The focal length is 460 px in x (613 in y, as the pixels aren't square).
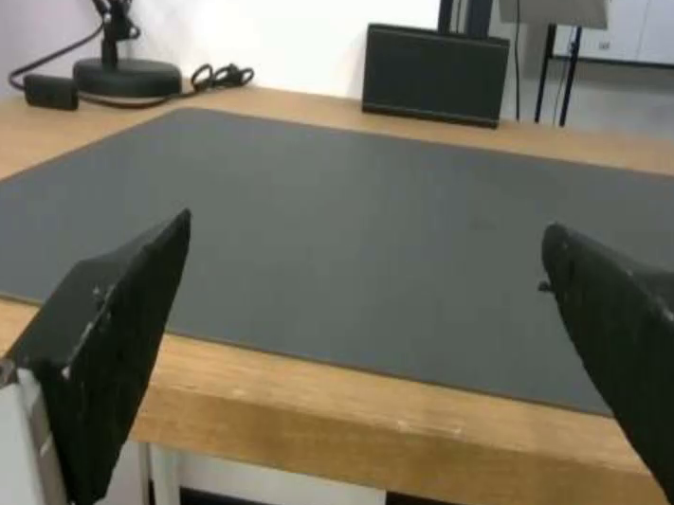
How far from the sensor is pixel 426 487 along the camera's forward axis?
0.182m

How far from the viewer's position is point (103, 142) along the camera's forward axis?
412 millimetres

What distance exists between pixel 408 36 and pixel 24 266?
0.547 m

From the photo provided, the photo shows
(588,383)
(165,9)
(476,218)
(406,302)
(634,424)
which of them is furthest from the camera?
(165,9)

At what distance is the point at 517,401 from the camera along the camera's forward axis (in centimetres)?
18.6

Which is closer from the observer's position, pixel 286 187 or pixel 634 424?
pixel 634 424

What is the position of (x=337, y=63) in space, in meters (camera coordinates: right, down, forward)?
(0.000, -0.246, 0.796)

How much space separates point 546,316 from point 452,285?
4.8 cm

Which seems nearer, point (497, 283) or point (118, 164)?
point (497, 283)

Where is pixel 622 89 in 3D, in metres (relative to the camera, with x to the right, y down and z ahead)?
(1.792, -0.768, 2.884)

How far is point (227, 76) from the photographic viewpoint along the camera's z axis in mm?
765

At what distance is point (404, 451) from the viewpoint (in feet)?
0.581

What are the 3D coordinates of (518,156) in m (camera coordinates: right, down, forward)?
(0.209, -0.083, 0.532)

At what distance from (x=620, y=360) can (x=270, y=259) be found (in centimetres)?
19.1

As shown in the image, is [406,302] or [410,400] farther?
[406,302]

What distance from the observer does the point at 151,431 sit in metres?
0.189

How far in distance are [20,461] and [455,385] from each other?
156 mm

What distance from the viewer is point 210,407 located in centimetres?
18.2

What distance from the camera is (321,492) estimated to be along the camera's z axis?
1089 mm

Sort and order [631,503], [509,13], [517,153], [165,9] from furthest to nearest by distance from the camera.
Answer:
[509,13], [165,9], [517,153], [631,503]

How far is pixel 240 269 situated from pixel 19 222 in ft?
0.452

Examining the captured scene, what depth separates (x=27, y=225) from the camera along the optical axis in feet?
0.861

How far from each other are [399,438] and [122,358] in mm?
111
